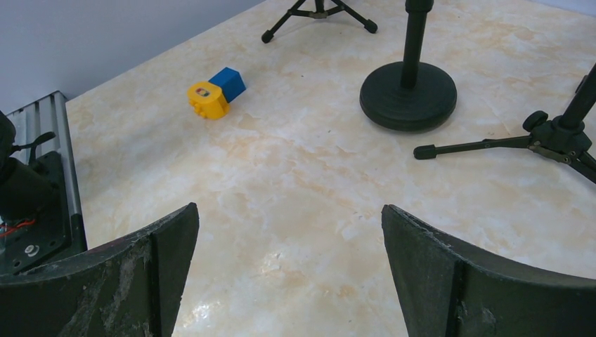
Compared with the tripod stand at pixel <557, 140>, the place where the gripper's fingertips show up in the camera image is lower.
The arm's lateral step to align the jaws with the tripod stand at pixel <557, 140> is 0.236 m to the right.
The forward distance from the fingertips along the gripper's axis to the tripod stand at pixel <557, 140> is 0.113 m.
